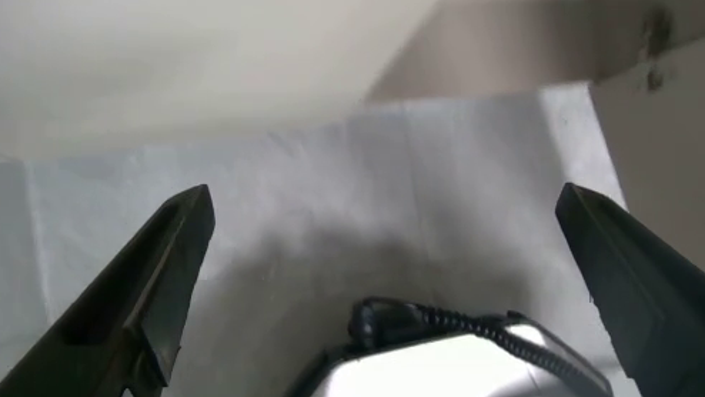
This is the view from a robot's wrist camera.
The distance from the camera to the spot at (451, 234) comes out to 75.1 cm.
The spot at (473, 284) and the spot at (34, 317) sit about 62.7 cm from each other.
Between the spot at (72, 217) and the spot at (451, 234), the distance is 55.4 cm.
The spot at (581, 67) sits 66.5 cm from the camera.
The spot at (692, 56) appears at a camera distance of 57.4 cm.
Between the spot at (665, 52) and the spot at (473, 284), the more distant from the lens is the spot at (473, 284).
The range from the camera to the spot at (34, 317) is 58.4 cm.
